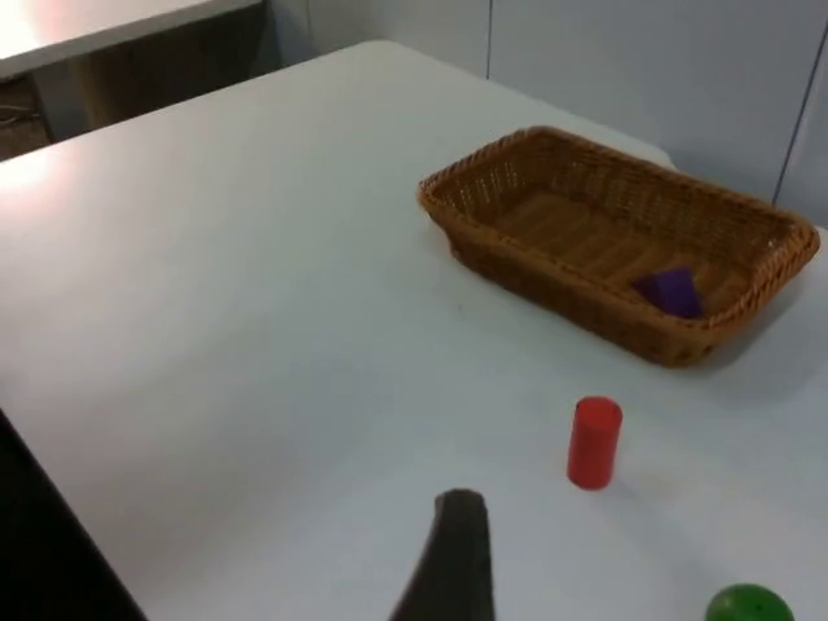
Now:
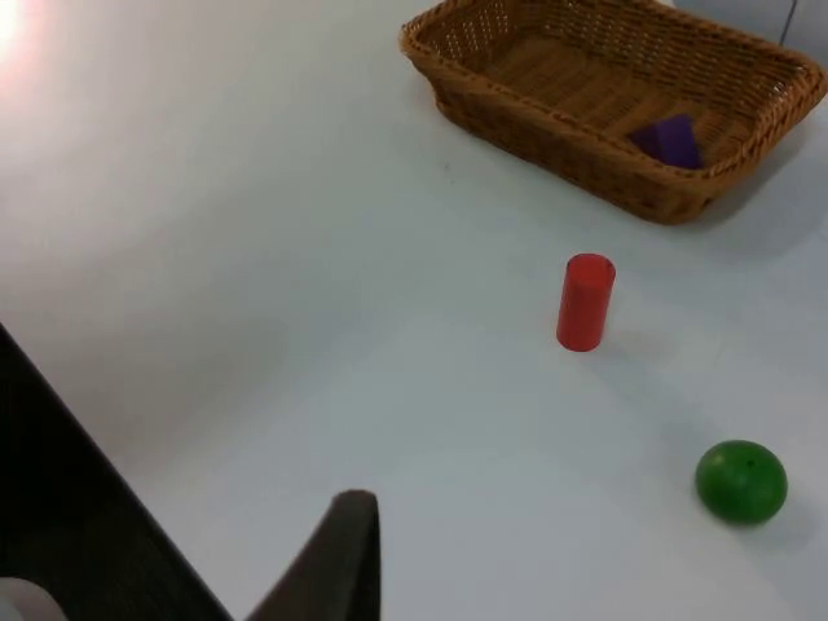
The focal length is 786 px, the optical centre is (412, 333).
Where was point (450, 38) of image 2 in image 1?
[464, 193]
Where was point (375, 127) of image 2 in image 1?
[394, 271]
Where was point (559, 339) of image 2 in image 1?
[569, 477]
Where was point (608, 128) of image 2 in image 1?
[612, 278]
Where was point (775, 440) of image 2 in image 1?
[784, 585]
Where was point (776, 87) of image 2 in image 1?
[771, 242]
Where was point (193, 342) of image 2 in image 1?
[213, 473]
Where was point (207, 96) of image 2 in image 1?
[238, 240]
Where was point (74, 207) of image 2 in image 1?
[107, 341]
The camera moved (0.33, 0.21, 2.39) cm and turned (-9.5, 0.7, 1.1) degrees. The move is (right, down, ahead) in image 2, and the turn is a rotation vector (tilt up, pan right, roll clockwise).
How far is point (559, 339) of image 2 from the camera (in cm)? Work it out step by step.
Same point in image 1: (569, 477)
Lens distortion: small
With the camera's turn undone = (569, 477) rotated by (9.5, -0.7, -1.1) degrees = (558, 342)
Parallax in y = 342 - 339 = 3 px, too small to triangulate
Depth ~ 50.8 cm
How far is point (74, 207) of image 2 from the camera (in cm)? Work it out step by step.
Same point in image 1: (107, 341)
Lens distortion: small
With the camera's turn undone = (107, 341) rotated by (9.5, -0.7, -1.1) degrees = (91, 215)
Parallax in x = 91 - 74 = 17 px
Pixels from centre = 91 - 412 = -321 px
Depth = (focal length * move right - pixels from centre * move ahead) / parallax = (786 * 0.33 - (-321) * 2.39) / 17 = (259.38 - (-767.19)) / 17 = 1026.57 / 17 = 60.4 cm
